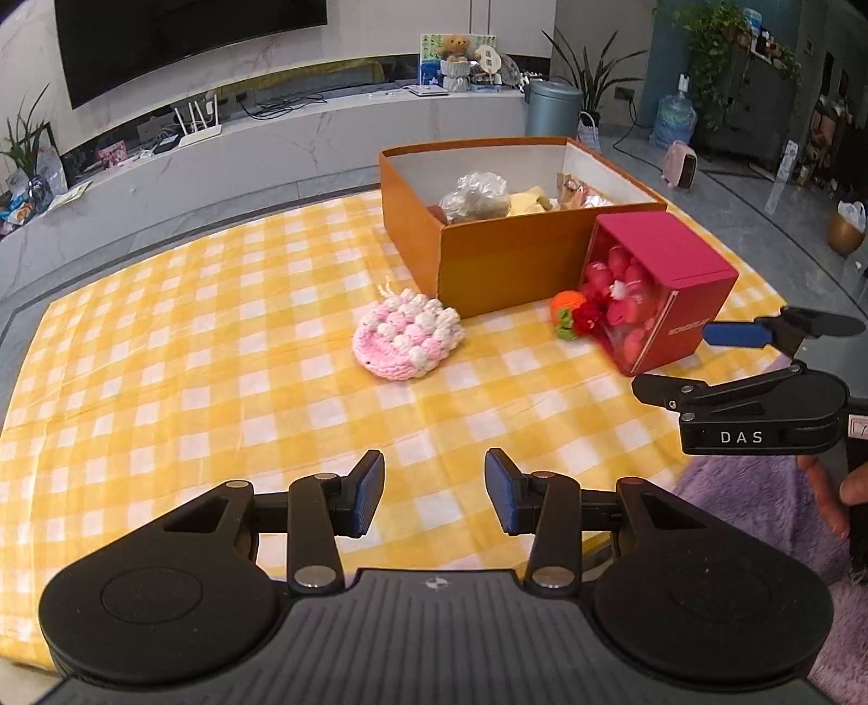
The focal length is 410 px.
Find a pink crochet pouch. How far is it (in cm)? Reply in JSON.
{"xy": [408, 342], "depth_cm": 35.1}
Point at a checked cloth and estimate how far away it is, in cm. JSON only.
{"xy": [190, 353], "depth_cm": 37.7}
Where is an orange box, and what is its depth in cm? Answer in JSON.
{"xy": [505, 266], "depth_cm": 37.4}
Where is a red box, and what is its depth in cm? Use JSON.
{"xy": [678, 304], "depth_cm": 30.0}
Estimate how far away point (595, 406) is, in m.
0.339
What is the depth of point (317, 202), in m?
1.432
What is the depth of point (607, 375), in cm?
36.4
